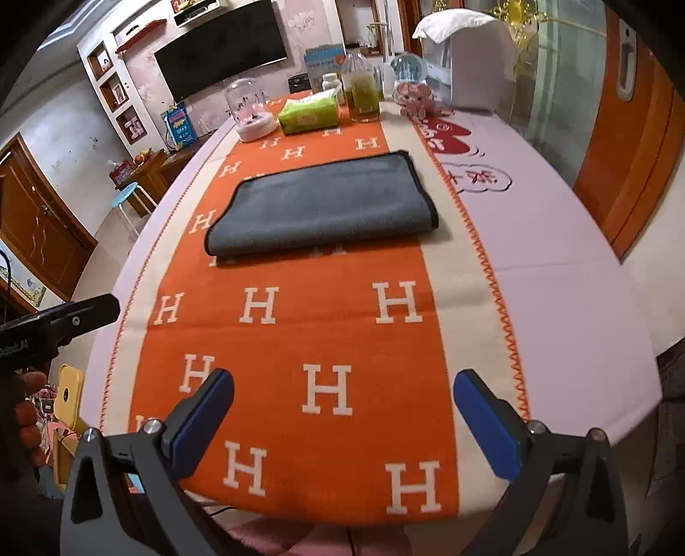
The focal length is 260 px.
camera to pixel 323,202 distance pls
[centimeters] Tell me briefly.
=> Relative to the camera, pixel 323,202 sits at a depth of 34.6cm.
Compute the depth of the pink toy at 415,99 in camera coordinates. [centimeters] Tell me briefly.
=> Relative to the camera, the pink toy at 415,99 sits at a depth of 46.8cm.
Find the depth of pixel 561,279. [centimeters] Tell me briefly.
=> The camera is separated from pixel 561,279 by 23.6cm.
Tell me which of pixel 392,171 and pixel 461,493 is more distant from the lens. Tell me briefly.
=> Seen from the camera, of pixel 392,171 and pixel 461,493 the further one is pixel 392,171.
How far does the camera sit from pixel 300,300 (centimeters)? Tell me briefly.
=> The estimated depth of pixel 300,300 from the camera is 27.9cm.
How far away does pixel 486,230 sit from the point where this was shot (centimeters)? Tell me briefly.
=> In this image, the depth of pixel 486,230 is roughly 29.1cm.
